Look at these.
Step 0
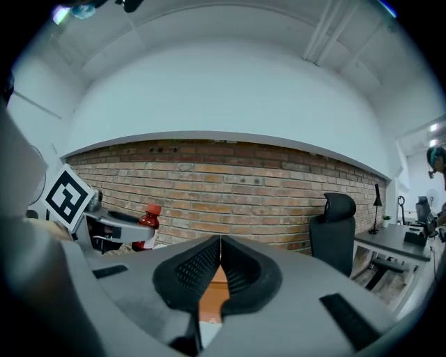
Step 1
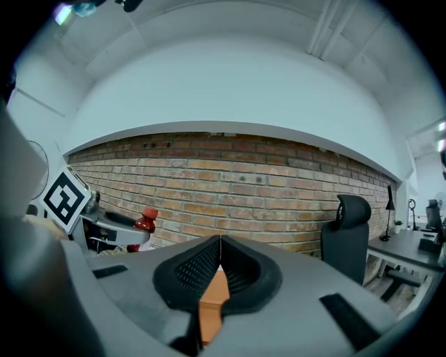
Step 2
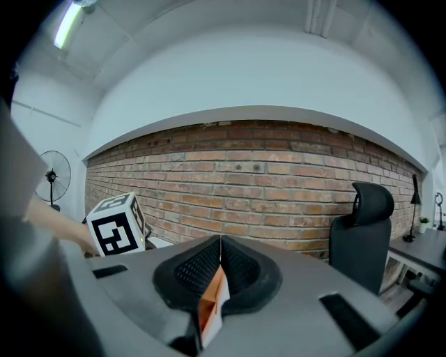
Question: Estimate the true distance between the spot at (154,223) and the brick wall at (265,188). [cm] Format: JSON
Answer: {"value_cm": 66}

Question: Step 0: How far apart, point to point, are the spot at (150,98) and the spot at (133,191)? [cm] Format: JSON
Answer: {"value_cm": 66}

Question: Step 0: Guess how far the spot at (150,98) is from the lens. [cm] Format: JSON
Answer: {"value_cm": 53}

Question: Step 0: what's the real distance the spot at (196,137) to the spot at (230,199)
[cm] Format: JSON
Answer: {"value_cm": 41}

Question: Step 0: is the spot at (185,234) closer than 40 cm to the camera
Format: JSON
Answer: {"value": false}

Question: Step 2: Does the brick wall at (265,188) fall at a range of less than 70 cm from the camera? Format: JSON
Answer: {"value": true}

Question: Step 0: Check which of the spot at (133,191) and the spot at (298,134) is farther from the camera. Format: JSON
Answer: {"value": "spot at (133,191)"}

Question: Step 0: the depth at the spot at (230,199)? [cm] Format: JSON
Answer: {"value_cm": 59}

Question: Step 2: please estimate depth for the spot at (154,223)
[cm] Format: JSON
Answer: {"value_cm": 57}

